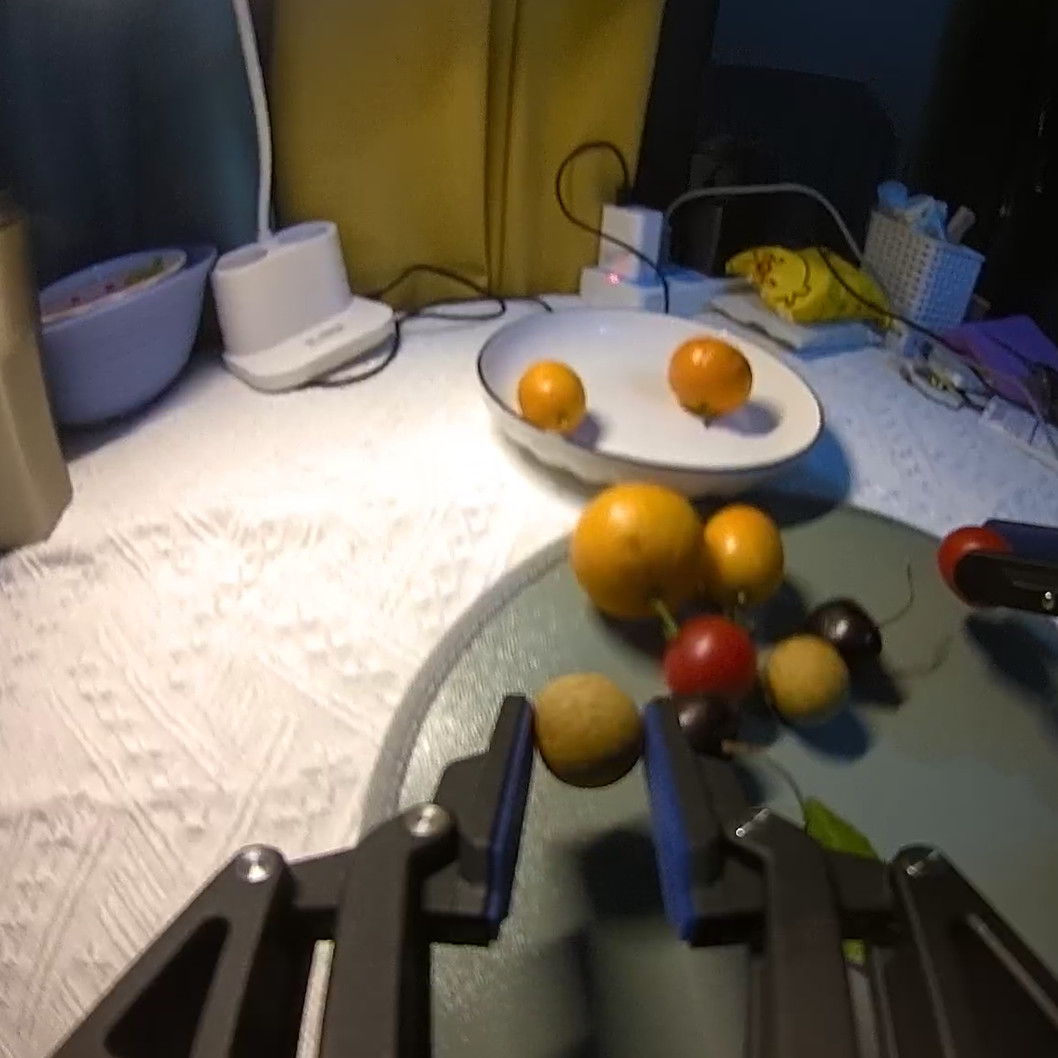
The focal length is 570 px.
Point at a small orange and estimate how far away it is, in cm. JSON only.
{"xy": [708, 372], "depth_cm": 26.1}
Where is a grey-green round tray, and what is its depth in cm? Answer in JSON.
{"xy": [585, 1039], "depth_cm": 9.9}
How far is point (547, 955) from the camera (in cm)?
11.4
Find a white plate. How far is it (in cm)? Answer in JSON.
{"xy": [636, 435], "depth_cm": 26.9}
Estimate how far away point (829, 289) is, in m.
0.37
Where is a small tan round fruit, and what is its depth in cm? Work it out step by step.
Position in the image: (585, 719)
Edges: (584, 673), (592, 787)
Size in pixels = sqrt((592 - 584)^2 + (787 - 673)^2) = 114 px
True size ≈ 2.4 cm
Distance from the camera = focal length * true size / size in pixels = 570 * 2.4 / 114 = 12.0 cm
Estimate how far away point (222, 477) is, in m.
0.22
